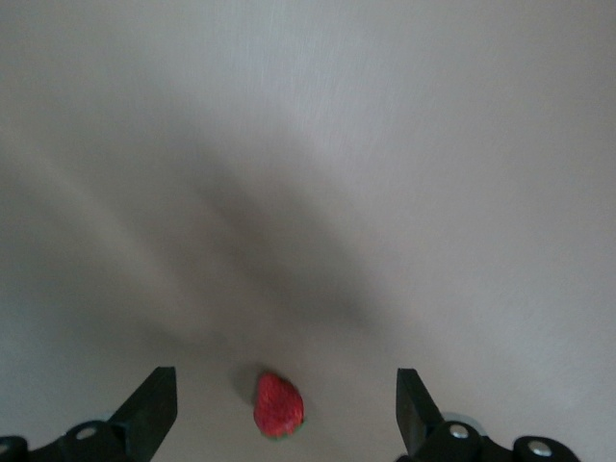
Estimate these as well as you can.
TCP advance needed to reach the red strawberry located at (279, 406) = 2 inches
